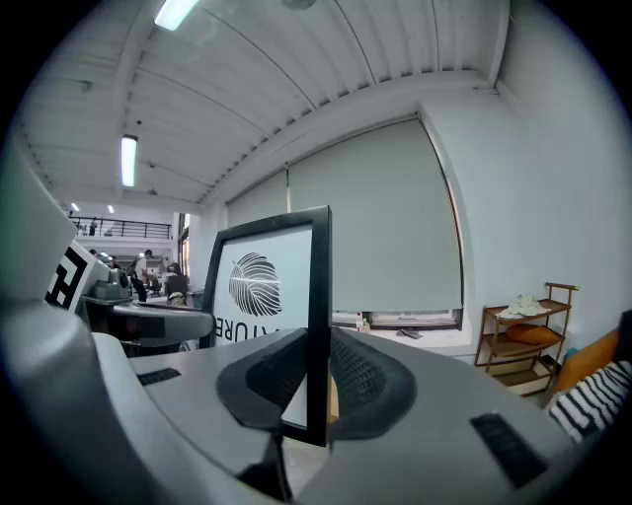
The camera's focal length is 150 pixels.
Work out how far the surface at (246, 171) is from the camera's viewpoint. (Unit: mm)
About 2490 millimeters from the camera.
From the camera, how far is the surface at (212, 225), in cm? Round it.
Roughly 328 centimeters.
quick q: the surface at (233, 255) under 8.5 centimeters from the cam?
no
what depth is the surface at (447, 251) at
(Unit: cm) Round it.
Close to 123 centimeters.
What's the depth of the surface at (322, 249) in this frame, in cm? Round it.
12 centimeters from the camera.
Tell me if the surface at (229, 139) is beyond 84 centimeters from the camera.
yes
